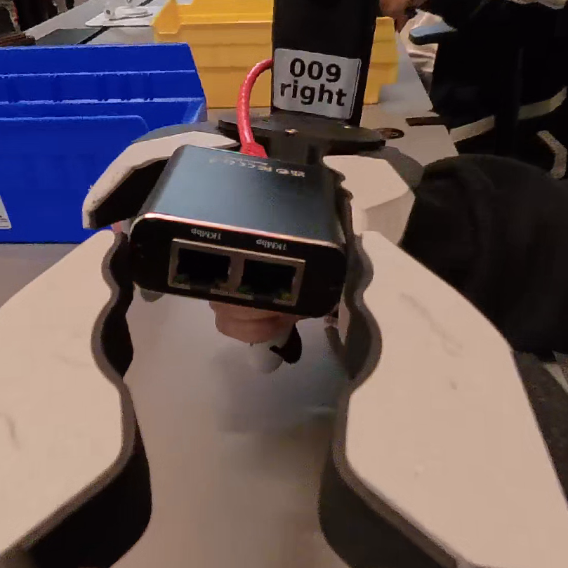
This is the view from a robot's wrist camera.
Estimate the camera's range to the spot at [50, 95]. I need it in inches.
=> 22 in.
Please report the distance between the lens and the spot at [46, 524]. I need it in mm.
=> 63 mm.
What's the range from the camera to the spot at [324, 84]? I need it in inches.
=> 10 in.
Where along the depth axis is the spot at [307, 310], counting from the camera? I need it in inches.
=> 5 in.
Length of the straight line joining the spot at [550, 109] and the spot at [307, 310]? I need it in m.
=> 1.16 m.
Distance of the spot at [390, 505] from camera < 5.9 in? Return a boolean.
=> True
